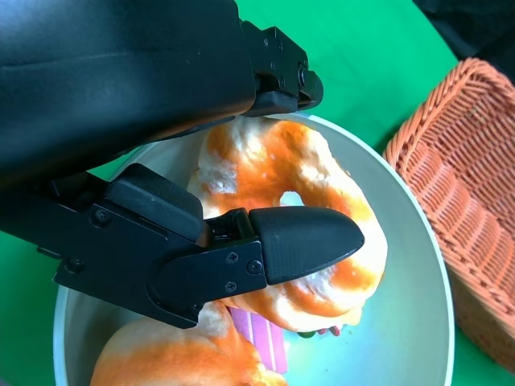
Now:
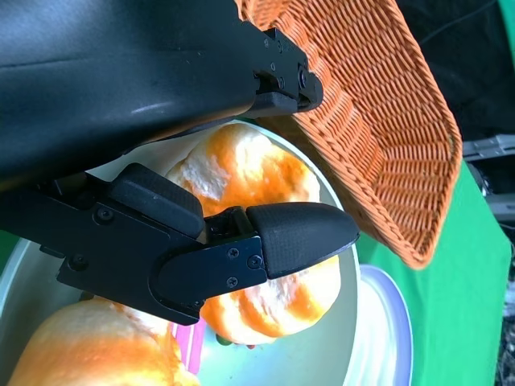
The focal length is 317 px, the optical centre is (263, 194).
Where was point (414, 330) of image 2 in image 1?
out of view
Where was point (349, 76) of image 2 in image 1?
[492, 195]
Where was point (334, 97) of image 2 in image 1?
[476, 219]
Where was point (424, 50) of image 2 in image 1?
out of view
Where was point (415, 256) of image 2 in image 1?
out of view
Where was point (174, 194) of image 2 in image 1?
on the gripper
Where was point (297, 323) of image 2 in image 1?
moved
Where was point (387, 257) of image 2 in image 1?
out of view
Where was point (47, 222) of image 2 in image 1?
on the gripper
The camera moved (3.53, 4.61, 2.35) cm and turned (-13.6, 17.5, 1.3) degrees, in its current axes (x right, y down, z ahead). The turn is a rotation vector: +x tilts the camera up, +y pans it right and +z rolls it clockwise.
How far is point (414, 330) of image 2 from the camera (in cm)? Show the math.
Same point in image 1: out of view, so can't triangulate
Depth ≈ 42.5 cm
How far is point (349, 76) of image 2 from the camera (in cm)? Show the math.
Same point in image 1: (492, 195)
Lens distortion: small
Corrected for the turn = (492, 195) rotated by (13.6, -17.5, -1.3) degrees = (371, 120)
Disparity in y = 120 − 76 = 44 px
Pixels from centre = 120 − 194 = -74 px
Depth = (focal length × move down − pixels from centre × move ahead) ÷ disparity = (317 × 4.61 − (-74) × 2.35) ÷ 44 = (1461.37 − (-173.9)) ÷ 44 = 1635.27 ÷ 44 = 37.2 cm
